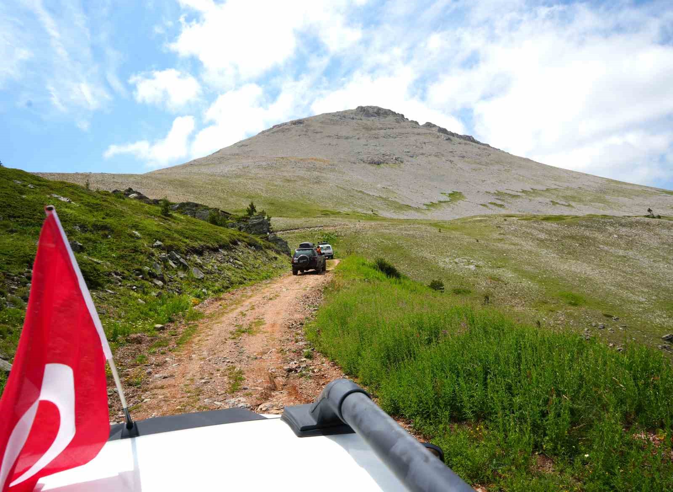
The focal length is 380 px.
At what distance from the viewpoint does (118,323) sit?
11.1 meters

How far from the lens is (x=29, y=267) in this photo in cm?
1162

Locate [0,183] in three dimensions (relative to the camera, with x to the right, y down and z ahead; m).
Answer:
(-15.59, -2.88, 17.70)

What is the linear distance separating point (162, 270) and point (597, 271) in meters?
42.5

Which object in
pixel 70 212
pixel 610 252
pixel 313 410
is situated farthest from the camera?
pixel 610 252

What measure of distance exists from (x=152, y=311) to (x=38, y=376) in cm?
1215

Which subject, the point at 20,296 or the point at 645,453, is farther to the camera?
the point at 20,296

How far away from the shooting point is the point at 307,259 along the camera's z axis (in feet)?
85.9

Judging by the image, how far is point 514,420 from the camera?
4793 mm

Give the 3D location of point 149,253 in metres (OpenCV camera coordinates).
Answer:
(-8.48, 0.33, 17.33)

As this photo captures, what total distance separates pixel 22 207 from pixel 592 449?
66.6 ft

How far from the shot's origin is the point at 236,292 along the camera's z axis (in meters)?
19.0

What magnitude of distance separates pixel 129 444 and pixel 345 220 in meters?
70.4

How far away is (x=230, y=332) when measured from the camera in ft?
38.3

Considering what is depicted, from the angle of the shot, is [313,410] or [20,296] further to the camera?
[20,296]

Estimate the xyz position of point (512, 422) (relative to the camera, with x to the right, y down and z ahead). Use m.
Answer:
(2.13, 2.13, 4.61)

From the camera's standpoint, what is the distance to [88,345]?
2.21 metres

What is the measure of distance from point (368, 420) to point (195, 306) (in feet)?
47.5

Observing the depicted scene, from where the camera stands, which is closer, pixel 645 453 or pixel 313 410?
pixel 313 410

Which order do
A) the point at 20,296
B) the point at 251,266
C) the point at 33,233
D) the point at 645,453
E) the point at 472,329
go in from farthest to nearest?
the point at 251,266 → the point at 33,233 → the point at 20,296 → the point at 472,329 → the point at 645,453

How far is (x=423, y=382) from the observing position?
5988mm

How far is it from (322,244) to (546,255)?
27.0 meters

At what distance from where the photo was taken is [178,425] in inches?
105
